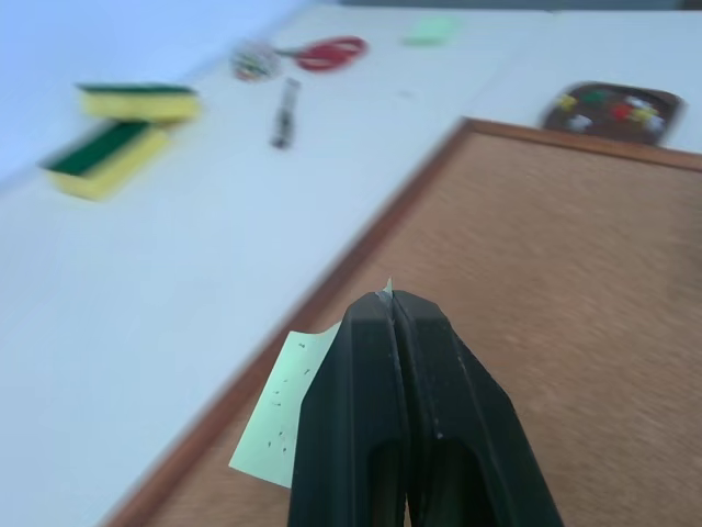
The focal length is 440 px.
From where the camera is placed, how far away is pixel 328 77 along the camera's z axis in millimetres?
537

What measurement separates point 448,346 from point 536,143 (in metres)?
0.317

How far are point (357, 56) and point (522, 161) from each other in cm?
33.7

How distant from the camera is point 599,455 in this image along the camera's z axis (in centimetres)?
17.8

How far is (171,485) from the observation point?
0.202 meters

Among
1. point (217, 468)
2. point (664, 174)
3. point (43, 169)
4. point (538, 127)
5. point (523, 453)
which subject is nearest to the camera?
point (523, 453)

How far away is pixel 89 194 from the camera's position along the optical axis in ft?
1.377

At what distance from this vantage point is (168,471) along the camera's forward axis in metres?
0.207

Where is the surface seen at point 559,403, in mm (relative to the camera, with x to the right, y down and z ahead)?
(95, 62, 196)

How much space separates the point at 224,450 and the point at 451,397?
0.582 feet

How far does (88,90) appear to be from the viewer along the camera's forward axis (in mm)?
476

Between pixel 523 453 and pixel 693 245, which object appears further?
pixel 693 245

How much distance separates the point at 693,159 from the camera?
29.1cm

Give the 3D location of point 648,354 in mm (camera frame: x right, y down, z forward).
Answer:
(142, 41, 204)

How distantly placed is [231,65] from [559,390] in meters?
0.618

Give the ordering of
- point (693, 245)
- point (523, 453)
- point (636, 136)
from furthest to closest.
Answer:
1. point (636, 136)
2. point (693, 245)
3. point (523, 453)

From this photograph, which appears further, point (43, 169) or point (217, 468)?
point (43, 169)

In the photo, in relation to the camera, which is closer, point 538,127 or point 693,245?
point 693,245

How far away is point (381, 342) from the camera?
0.239 feet

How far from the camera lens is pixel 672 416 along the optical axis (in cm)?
18.3

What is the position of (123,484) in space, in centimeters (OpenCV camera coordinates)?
(-11.3, 10.8, 21.3)
